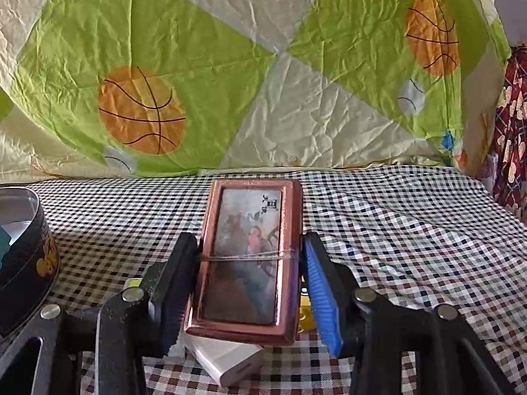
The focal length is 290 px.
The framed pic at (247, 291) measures thirty-nine millimetres across.
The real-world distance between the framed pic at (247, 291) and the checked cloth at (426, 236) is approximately two hundred ninety-one millimetres.
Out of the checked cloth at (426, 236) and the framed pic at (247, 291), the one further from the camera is the checked cloth.
